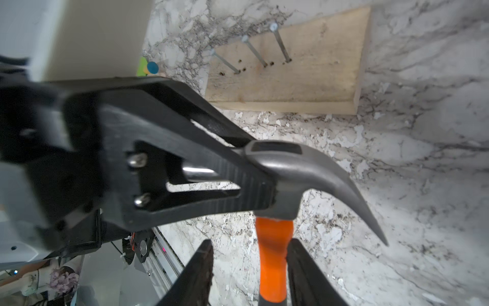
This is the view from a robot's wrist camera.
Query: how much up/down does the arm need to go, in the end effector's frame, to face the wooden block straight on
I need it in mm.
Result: Up: 68 millimeters
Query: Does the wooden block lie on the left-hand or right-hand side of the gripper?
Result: Right
